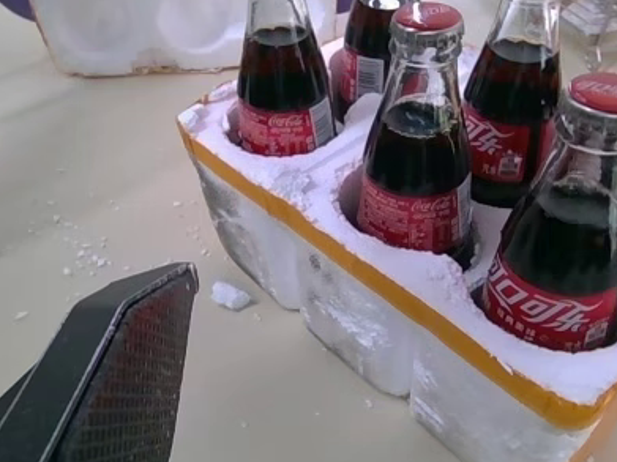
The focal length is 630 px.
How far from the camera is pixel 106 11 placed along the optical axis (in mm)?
522

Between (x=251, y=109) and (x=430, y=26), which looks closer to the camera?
(x=430, y=26)

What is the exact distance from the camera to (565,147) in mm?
197

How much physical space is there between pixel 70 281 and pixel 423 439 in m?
0.238

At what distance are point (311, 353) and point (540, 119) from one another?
0.172 m

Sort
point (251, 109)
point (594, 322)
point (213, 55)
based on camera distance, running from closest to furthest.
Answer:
point (594, 322) < point (251, 109) < point (213, 55)

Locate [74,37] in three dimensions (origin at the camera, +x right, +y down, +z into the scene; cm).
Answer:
(-19.9, -16.6, 53.6)

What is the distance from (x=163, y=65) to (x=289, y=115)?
299mm

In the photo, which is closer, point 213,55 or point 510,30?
point 510,30

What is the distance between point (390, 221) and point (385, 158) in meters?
0.028

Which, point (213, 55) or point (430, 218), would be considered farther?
point (213, 55)

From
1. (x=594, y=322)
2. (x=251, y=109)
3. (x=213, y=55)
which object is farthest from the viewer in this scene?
(x=213, y=55)

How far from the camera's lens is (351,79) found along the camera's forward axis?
34.9 centimetres

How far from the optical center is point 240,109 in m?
0.319

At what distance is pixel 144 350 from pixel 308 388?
0.266 meters

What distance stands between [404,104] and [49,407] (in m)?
0.204

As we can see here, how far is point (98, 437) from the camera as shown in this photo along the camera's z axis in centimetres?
6.4

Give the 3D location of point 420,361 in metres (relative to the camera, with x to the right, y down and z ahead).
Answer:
(0.048, 0.056, 0.264)

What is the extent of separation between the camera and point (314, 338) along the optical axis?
355 millimetres

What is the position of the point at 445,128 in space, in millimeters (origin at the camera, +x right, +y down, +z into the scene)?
(54, -41, 247)

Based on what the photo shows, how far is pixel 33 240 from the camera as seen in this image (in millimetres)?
423

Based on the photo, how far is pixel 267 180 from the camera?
0.956ft

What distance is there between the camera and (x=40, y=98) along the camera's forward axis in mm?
569
